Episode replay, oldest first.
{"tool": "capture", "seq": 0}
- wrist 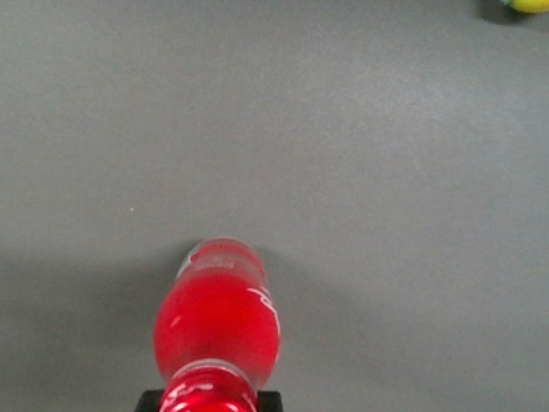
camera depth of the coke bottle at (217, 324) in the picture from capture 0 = 16.6 centimeters
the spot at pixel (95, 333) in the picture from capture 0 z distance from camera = 33.3 centimeters
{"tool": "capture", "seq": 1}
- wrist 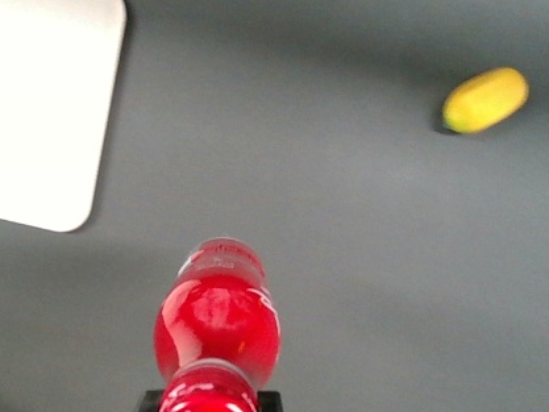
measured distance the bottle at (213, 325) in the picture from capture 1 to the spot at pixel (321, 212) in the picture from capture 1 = 41.5 centimeters
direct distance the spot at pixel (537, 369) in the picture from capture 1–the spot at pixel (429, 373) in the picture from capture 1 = 13.2 centimeters
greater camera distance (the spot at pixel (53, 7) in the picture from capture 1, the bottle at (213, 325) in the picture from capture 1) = the spot at pixel (53, 7) in the picture from capture 1
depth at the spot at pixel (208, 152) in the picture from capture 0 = 33.3 centimeters
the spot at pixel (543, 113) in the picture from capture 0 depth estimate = 35.1 centimeters
